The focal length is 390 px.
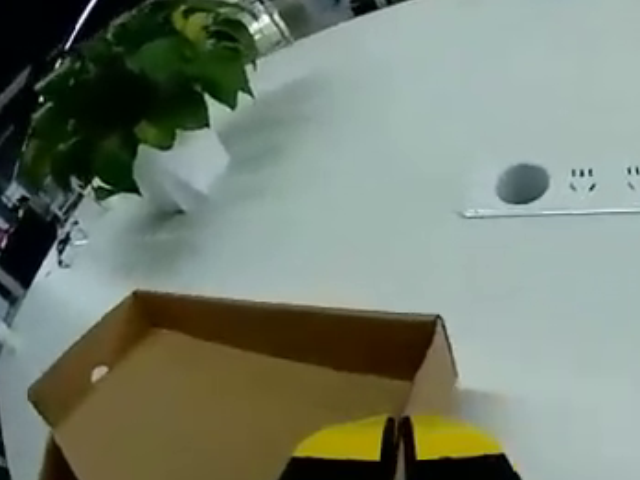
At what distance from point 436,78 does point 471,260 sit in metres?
0.268

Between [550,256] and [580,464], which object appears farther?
[550,256]

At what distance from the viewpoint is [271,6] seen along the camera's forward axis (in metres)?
4.566

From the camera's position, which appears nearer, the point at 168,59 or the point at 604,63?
the point at 604,63

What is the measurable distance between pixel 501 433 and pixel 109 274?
0.654 metres

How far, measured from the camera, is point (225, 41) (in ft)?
1.461

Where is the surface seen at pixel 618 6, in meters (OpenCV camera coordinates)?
(0.364, -0.314, 0.320)

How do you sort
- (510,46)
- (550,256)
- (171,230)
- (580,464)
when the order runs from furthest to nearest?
(171,230)
(510,46)
(550,256)
(580,464)

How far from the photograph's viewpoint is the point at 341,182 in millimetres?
373

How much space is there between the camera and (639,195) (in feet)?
0.606

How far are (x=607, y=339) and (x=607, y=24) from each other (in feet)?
1.279

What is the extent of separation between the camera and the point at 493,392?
0.579ft

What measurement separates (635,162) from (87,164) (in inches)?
22.43

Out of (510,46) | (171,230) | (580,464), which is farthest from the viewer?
(171,230)

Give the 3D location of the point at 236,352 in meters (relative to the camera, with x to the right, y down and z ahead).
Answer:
(-0.061, 0.077, 0.260)

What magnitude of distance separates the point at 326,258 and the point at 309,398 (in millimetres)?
138

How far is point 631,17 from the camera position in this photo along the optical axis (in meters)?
0.293

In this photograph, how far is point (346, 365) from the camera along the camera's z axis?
0.201 meters

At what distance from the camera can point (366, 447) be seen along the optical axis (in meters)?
0.086

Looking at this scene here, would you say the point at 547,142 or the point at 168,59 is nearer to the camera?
the point at 547,142

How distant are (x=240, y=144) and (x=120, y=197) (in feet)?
1.643

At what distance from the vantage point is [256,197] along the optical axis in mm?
453

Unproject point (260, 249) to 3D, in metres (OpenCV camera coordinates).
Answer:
(-0.059, 0.009, 0.380)
